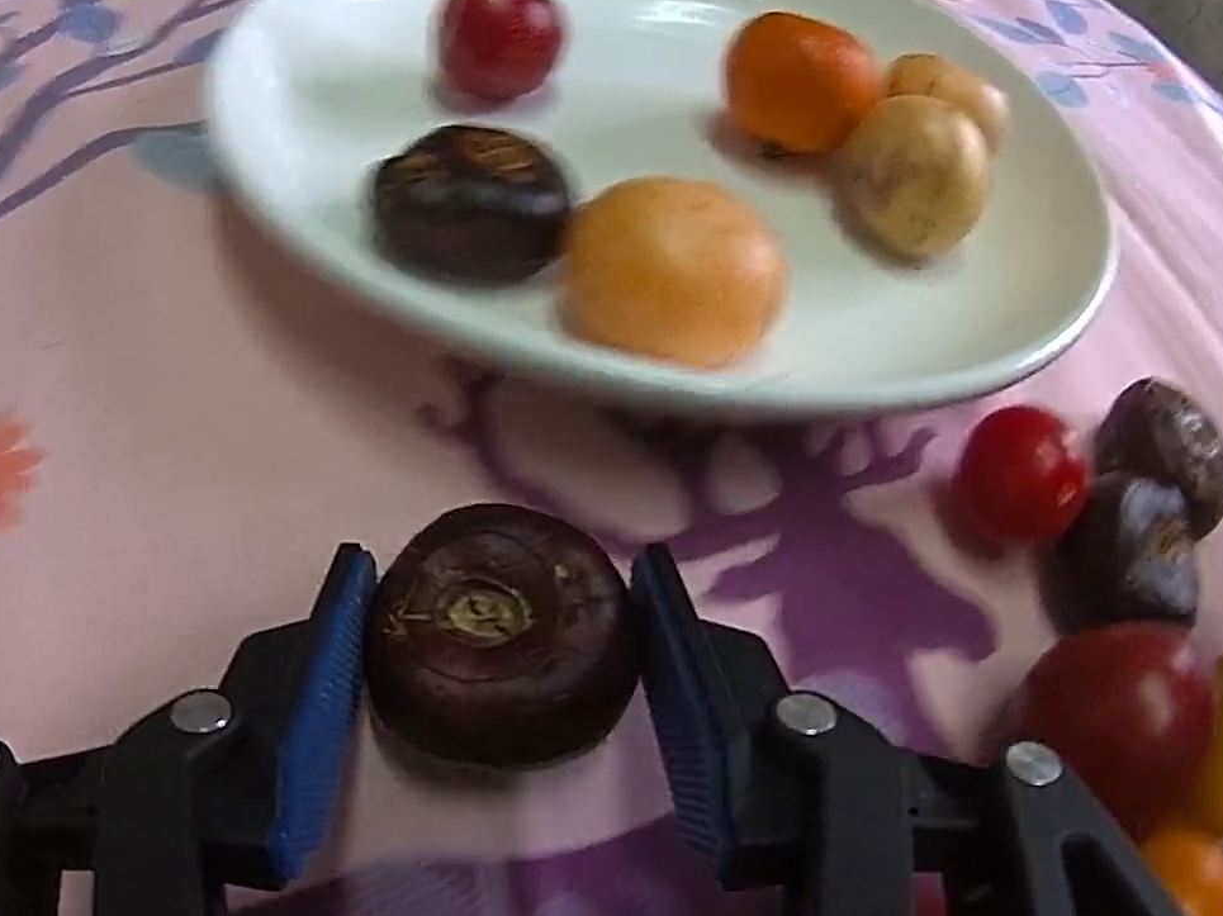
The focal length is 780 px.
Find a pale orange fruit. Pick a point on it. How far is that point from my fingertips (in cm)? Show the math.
Where the fingertips would meet: at (499, 578), depth ≈ 13.1 cm
Pale orange fruit: at (672, 273), depth ≈ 13.8 cm
Ahead = object depth - fingertip depth = 13.8 - 13.1 = 0.7 cm
Right of the fingertips ≈ 3.1 cm
Down from the fingertips ≈ -5.3 cm
Straight-line distance = √(ahead² + right² + down²) = √(0.7² + 3.1² + (-5.3)²) = 6.2 cm
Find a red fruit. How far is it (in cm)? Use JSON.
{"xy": [501, 36], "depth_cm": 20.0}
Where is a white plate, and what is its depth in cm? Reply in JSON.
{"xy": [311, 137], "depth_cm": 19.6}
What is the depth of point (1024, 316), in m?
0.153
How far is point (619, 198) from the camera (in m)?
0.145
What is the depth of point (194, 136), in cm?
21.8
